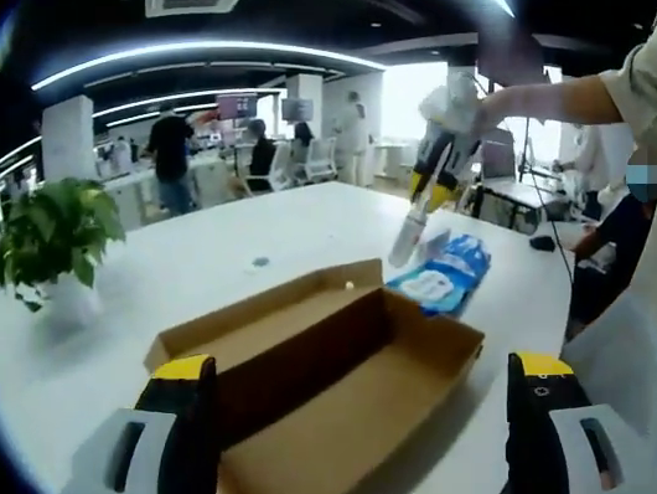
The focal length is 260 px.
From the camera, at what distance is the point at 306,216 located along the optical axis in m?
0.876

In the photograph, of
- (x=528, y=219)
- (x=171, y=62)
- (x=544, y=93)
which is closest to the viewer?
(x=544, y=93)

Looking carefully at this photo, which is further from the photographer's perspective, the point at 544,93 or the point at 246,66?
the point at 246,66

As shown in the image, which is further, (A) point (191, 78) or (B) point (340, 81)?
(B) point (340, 81)

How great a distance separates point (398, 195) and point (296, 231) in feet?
11.564

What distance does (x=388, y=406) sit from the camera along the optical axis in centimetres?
26.0

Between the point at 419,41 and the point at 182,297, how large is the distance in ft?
15.824

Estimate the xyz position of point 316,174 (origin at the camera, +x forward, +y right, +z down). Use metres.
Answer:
(3.408, -0.170, -0.962)

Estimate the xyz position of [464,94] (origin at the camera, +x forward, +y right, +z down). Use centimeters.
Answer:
(24.8, 15.9, -18.6)

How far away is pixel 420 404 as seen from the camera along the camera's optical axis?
0.256 metres

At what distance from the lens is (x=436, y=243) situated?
552 mm

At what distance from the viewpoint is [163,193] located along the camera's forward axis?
234.3 cm

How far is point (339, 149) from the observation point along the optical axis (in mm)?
3766

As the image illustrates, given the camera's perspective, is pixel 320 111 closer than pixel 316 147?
No

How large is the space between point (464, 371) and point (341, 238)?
1.698ft

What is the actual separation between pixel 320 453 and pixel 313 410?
5.8 cm

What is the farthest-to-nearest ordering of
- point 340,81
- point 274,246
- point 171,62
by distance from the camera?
point 340,81
point 171,62
point 274,246

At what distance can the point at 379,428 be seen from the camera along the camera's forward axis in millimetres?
233

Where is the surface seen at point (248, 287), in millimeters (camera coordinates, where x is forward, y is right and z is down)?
(506, -162, 80)

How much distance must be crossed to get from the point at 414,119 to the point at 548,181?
3930 mm

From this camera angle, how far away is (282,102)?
10.612 ft

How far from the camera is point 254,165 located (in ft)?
8.652

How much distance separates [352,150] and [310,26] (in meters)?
2.368
